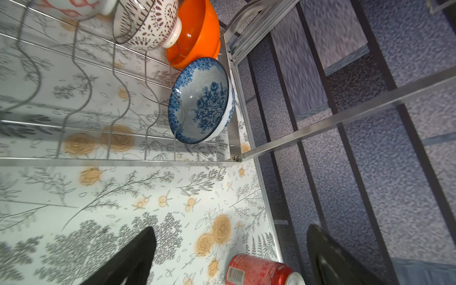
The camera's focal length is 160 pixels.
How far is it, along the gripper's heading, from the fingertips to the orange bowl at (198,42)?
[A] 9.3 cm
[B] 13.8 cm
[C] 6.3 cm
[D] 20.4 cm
[D] 20.4 cm
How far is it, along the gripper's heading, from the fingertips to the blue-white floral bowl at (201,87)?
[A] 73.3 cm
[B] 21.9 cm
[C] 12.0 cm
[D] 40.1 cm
[B] 21.9 cm
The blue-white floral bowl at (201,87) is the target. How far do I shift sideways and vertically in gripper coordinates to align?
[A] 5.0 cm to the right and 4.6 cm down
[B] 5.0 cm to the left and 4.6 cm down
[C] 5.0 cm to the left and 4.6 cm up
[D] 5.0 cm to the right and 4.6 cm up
[C] 5.0 cm to the left and 4.6 cm up
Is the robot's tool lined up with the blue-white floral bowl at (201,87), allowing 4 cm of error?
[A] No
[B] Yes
[A] No
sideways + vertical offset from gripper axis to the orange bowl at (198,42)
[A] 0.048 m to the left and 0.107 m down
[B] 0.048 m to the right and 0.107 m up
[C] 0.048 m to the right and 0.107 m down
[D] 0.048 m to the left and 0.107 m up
[D] 0.048 m to the left and 0.107 m up
